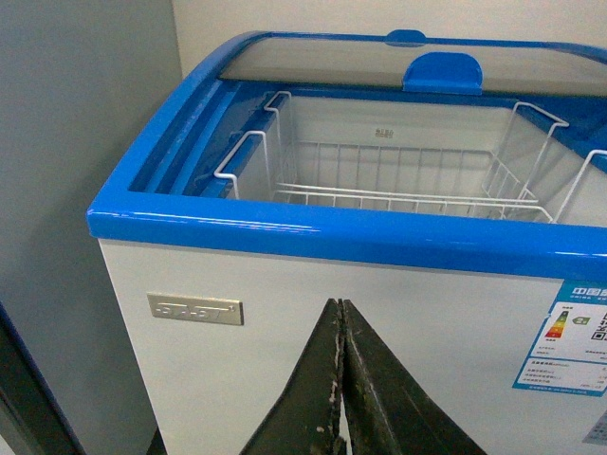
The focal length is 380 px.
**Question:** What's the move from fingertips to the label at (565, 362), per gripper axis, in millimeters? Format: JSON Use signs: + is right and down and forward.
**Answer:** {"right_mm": 181, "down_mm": 147, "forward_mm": 110}

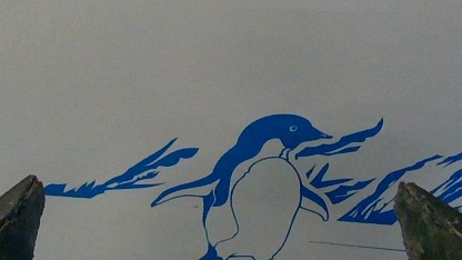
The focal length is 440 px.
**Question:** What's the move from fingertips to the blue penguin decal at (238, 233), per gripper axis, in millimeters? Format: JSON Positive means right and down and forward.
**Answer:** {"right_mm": 29, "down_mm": 145, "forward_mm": 125}

